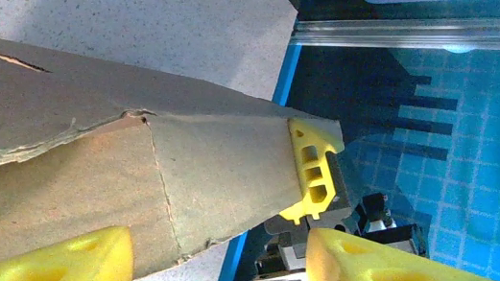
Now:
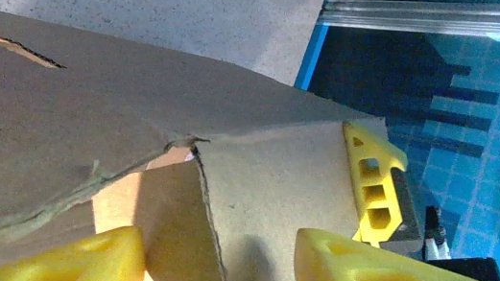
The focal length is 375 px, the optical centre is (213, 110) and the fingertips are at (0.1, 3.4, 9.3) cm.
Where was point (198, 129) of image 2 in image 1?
[148, 108]
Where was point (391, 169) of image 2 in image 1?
[325, 153]
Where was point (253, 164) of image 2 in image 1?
[194, 136]
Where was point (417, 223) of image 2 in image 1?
[347, 194]
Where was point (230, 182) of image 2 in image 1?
[173, 144]
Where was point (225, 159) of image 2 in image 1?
[168, 128]
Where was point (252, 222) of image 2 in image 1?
[192, 174]
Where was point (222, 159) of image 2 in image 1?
[166, 128]
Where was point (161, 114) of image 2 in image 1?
[122, 99]
